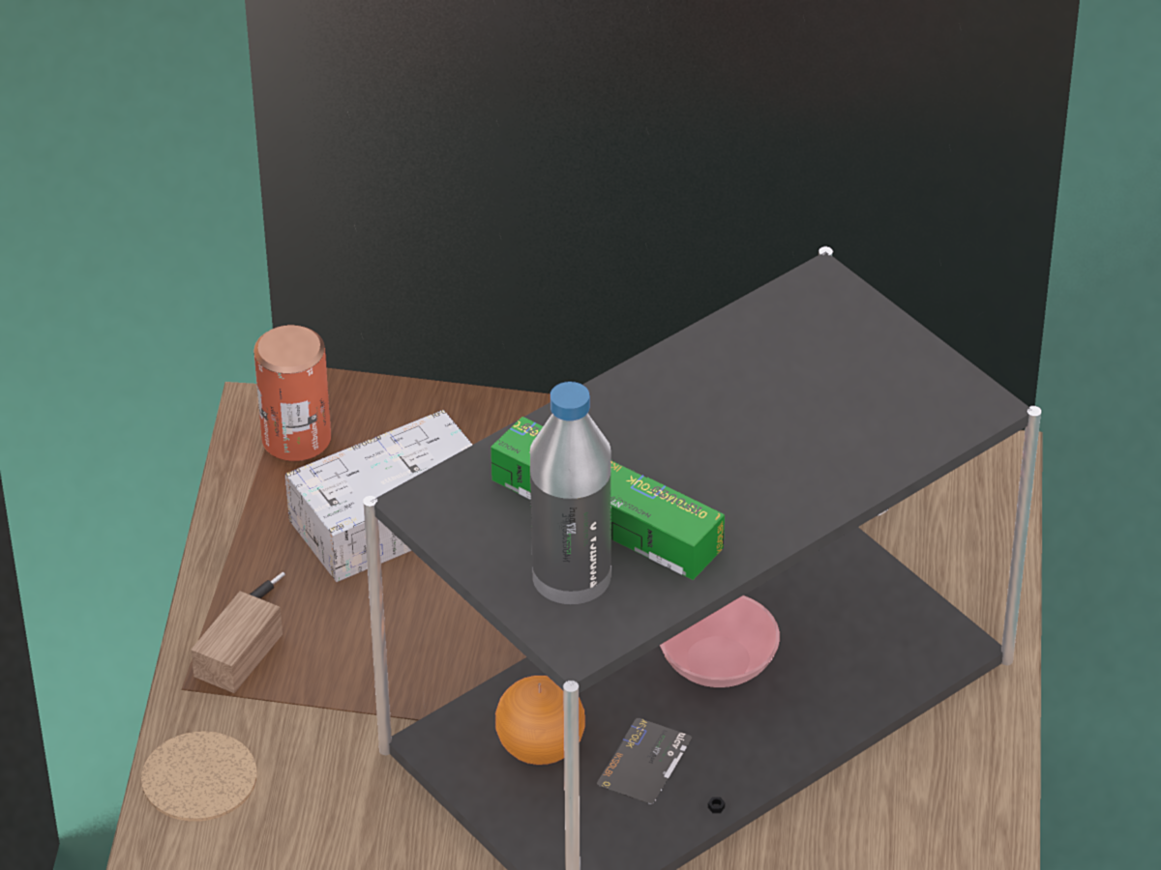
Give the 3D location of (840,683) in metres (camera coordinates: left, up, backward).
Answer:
(-0.231, -0.221, -3.257)

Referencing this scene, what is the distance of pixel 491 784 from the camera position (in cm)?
317.4

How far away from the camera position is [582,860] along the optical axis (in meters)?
3.11

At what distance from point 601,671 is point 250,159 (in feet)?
7.29

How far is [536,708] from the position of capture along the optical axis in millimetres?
3145

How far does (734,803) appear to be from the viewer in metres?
3.16

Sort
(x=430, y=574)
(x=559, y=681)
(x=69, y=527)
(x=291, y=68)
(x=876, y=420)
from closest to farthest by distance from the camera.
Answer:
(x=559, y=681), (x=876, y=420), (x=430, y=574), (x=291, y=68), (x=69, y=527)

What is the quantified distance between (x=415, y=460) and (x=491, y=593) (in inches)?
18.94

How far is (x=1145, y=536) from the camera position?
4.44m

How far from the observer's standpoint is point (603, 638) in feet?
9.50

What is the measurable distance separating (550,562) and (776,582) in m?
0.50

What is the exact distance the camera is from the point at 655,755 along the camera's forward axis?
10.485 ft

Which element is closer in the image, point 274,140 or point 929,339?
point 929,339

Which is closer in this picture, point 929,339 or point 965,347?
point 929,339

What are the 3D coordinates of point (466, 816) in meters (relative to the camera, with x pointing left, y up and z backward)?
(0.098, -0.328, -3.148)

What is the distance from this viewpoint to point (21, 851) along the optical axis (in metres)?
3.91

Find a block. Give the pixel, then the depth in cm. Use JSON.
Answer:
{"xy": [236, 642], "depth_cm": 326.5}

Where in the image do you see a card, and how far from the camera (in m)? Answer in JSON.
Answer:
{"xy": [644, 761], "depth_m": 3.191}

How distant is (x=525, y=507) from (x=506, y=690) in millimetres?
244
